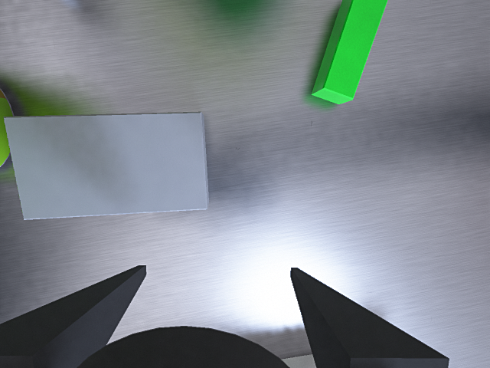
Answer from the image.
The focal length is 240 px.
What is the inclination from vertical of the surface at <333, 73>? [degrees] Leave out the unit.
89

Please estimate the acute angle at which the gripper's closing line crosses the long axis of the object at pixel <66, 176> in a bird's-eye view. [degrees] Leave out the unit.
3

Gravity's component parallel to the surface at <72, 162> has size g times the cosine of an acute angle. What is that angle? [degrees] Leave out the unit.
90

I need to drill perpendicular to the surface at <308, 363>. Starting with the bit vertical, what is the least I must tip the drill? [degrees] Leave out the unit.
90

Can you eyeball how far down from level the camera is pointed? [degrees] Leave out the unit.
79

